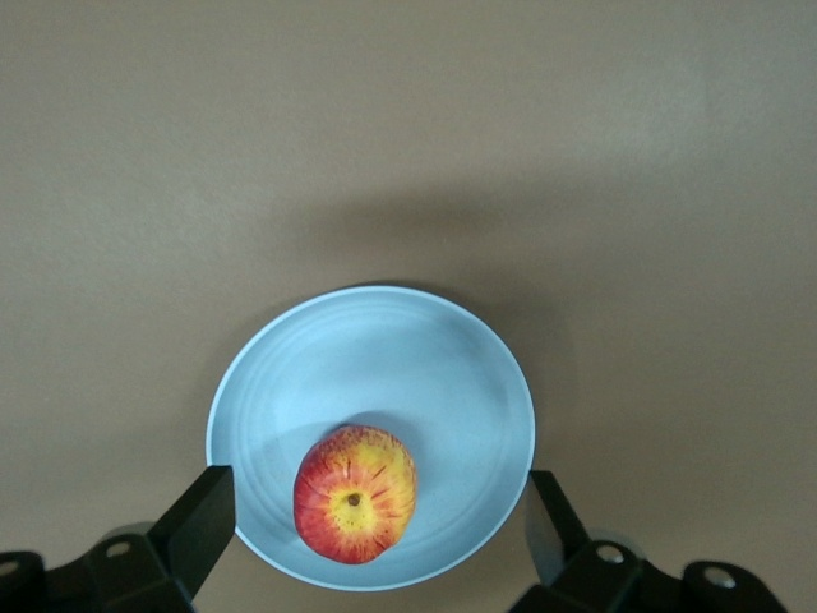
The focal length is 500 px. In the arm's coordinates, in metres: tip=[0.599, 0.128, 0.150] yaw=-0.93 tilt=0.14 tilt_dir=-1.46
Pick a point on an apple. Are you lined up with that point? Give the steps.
Apple: pixel (355, 482)
Going straight down, the gripper lands at: (367, 373)
Error right in the image ≈ -0.009 m
Error up in the image ≈ -0.043 m
Image right, in the arm's axes = (cos(yaw), sin(yaw)) = (cos(-0.93), sin(-0.93)) = (0.598, -0.802)
Image up, in the arm's axes = (-sin(yaw), cos(yaw)) = (0.802, 0.598)
Move = error right * image right + error up * image up = -0.009 * (0.598, -0.802) + (-0.043) * (0.802, 0.598) = (-0.040, -0.018) m
Target = tip + move = (0.599, 0.128) + (-0.040, -0.018) = (0.559, 0.110) m
Distance to move = sqrt((-0.040)^2 + (-0.018)^2) = 0.044 m
Lined up (within 0.02 m)? 0.044 >= 0.02, so no
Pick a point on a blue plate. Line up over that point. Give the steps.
Blue plate: pixel (398, 360)
Going straight down, the gripper lands at: (367, 373)
Error right in the image ≈ 0.020 m
Error up in the image ≈ 0.008 m
Image right, in the arm's axes = (cos(yaw), sin(yaw)) = (cos(-0.93), sin(-0.93)) = (0.598, -0.802)
Image up, in the arm's axes = (-sin(yaw), cos(yaw)) = (0.802, 0.598)
Move = error right * image right + error up * image up = 0.020 * (0.598, -0.802) + 0.008 * (0.802, 0.598) = (0.018, -0.011) m
Target = tip + move = (0.599, 0.128) + (0.018, -0.011) = (0.617, 0.117) m
Distance to move = sqrt(0.018^2 + (-0.011)^2) = 0.021 m
Lined up before moving (within 0.02 m)? 0.021 >= 0.02, so no
